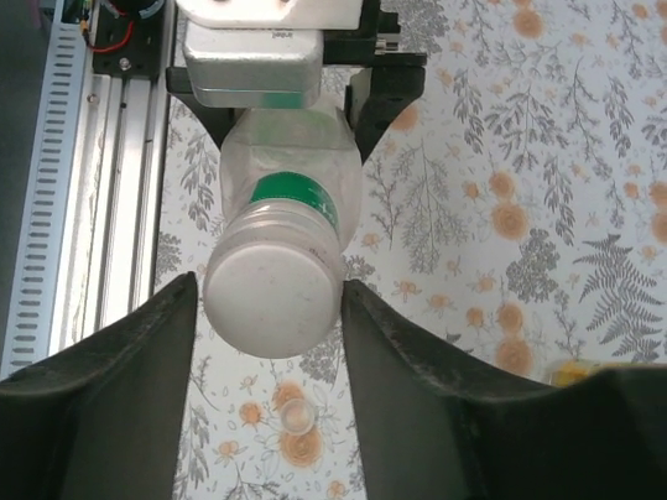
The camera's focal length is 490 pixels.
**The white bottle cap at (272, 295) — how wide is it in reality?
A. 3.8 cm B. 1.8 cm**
A. 3.8 cm

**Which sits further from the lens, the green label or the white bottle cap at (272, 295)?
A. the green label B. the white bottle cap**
A. the green label

